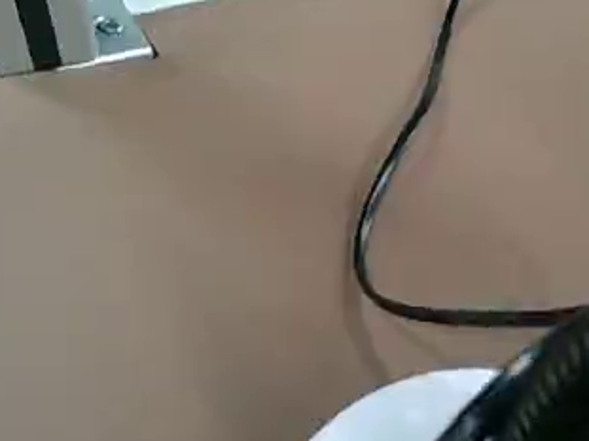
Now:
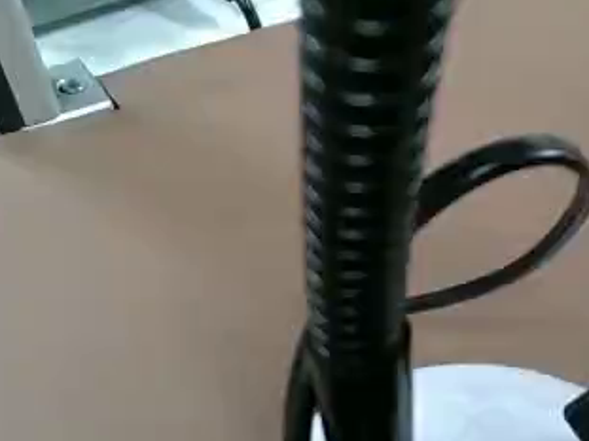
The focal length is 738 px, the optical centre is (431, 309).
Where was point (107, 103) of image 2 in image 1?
[146, 49]
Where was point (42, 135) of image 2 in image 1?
[79, 77]
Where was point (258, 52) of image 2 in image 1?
[303, 9]
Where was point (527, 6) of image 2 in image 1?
out of view
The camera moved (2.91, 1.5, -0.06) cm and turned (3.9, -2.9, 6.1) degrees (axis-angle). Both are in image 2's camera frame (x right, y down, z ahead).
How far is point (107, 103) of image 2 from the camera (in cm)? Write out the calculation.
In image 1: (146, 49)
Lens distortion: small
Without the rotation = (146, 49) rotated by (-3.9, 2.9, -6.1) degrees = (171, 137)
Parallax in x = 171 - 107 = 64 px
Pixels from centre = 171 - 431 = -260 px
Depth = (focal length * move right - pixels from centre * move ahead) / parallax = (738 * 2.91 - (-260) * (-0.06)) / 64 = (2147.58 - 15.6) / 64 = 2131.98 / 64 = 33.3 cm
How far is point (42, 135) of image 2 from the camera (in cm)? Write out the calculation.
In image 1: (79, 77)
Lens distortion: small
Without the rotation = (79, 77) rotated by (-3.9, 2.9, -6.1) degrees = (110, 171)
Parallax in x = 110 - 42 = 68 px
Pixels from centre = 110 - 431 = -321 px
Depth = (focal length * move right - pixels from centre * move ahead) / parallax = (738 * 2.91 - (-321) * (-0.06)) / 68 = (2147.58 - 19.26) / 68 = 2128.32 / 68 = 31.3 cm
